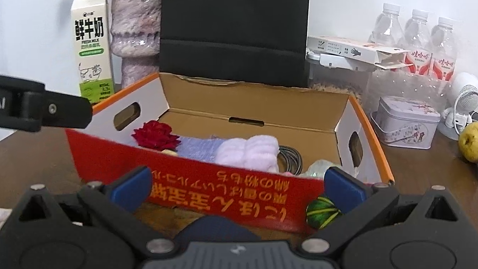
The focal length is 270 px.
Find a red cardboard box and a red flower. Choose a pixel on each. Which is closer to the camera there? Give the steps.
Red cardboard box: at (327, 126), depth ≈ 40.9 cm
Red flower: at (154, 135), depth ≈ 32.4 cm
Comparison: 32.4 < 40.9
Closer to the camera: red flower
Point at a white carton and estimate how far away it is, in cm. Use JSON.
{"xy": [89, 10], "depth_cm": 41.7}
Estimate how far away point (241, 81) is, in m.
0.43
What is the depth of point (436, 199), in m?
0.07
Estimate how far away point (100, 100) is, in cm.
48.6
